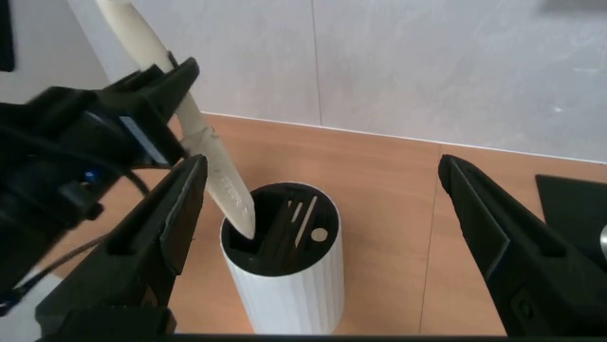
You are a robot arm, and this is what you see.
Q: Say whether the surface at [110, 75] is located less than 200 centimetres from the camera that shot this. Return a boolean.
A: True
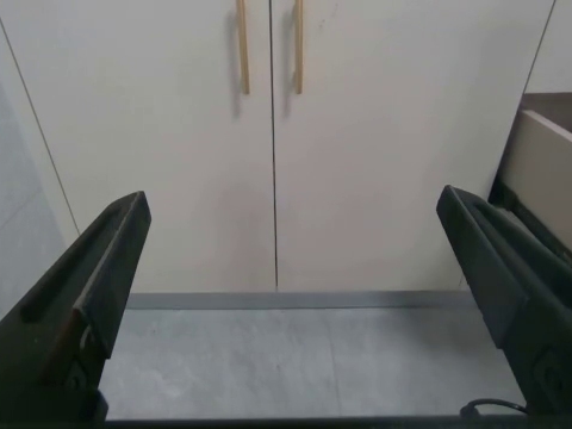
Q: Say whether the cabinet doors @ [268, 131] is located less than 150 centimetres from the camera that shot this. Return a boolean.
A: True
